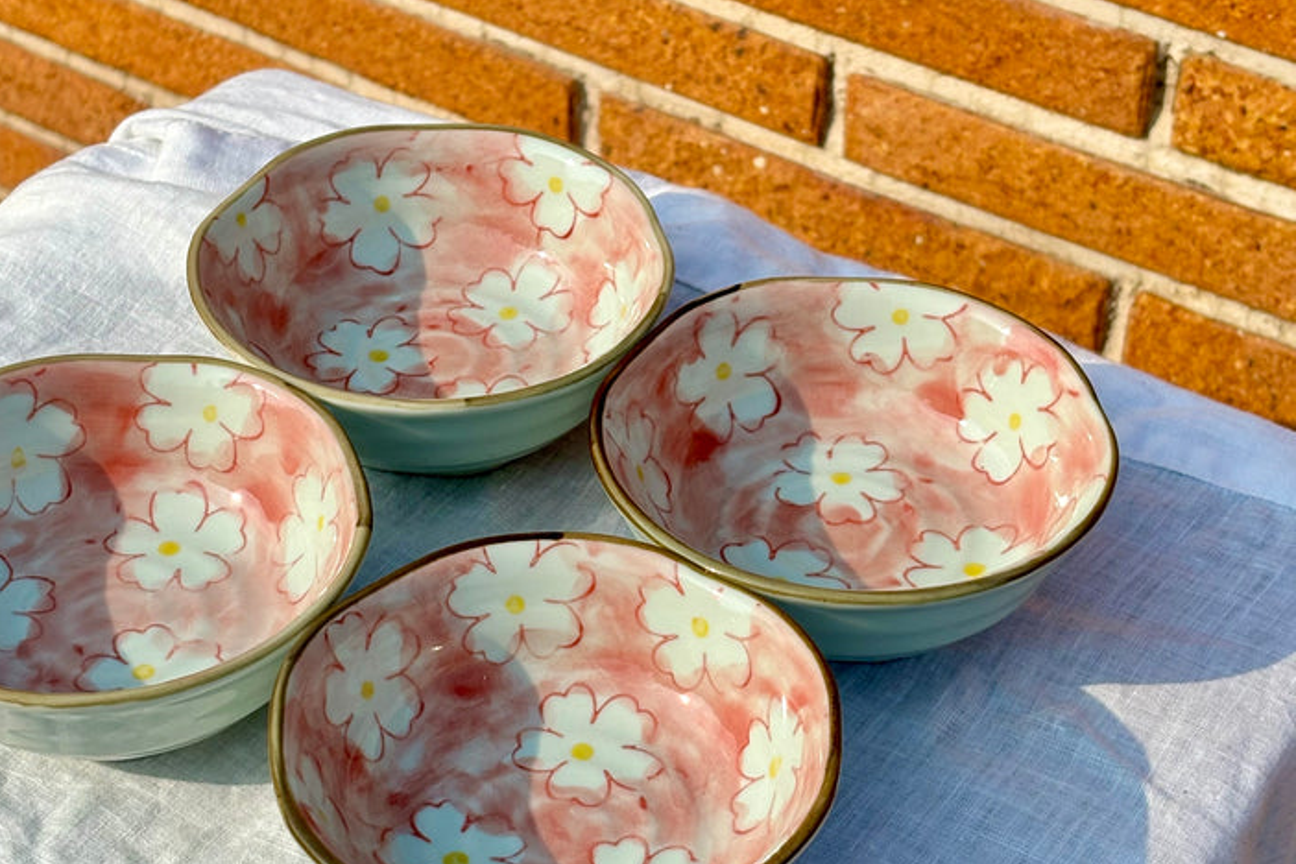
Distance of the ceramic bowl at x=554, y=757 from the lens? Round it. The depth is 33 in.
